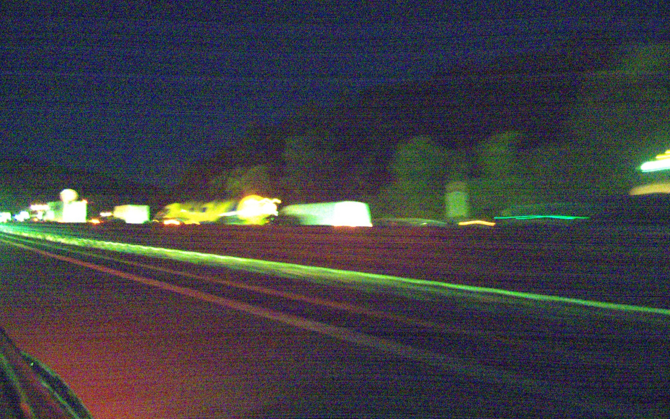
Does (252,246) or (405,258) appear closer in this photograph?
(405,258)

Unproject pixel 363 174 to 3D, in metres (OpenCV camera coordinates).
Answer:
(6.50, -6.39, 67.19)

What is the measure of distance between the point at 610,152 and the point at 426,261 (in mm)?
24284

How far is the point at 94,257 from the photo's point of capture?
527 inches

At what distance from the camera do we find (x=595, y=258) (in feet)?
12.6

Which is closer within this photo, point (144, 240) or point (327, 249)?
point (327, 249)

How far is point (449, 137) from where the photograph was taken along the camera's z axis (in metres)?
64.8

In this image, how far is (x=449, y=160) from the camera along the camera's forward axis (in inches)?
1341

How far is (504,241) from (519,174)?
2826 centimetres

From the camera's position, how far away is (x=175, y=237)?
10178 mm

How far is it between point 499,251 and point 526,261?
338 millimetres

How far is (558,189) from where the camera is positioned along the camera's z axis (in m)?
25.6

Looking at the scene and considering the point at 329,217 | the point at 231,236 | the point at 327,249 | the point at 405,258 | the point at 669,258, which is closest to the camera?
the point at 669,258

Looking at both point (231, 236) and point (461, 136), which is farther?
point (461, 136)

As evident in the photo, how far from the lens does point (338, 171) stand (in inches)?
2705

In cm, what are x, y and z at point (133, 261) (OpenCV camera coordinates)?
(-645, 170, 1145)

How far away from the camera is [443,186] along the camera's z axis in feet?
103

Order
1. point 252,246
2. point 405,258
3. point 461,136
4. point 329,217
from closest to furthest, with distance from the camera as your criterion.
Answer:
1. point 405,258
2. point 252,246
3. point 329,217
4. point 461,136

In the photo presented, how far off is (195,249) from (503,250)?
772 centimetres

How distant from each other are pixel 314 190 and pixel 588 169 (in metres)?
55.1

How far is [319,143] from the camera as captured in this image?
78079mm

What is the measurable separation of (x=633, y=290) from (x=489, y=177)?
2739 cm

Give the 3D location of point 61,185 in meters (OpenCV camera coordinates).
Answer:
(-17.57, -1.47, 22.80)
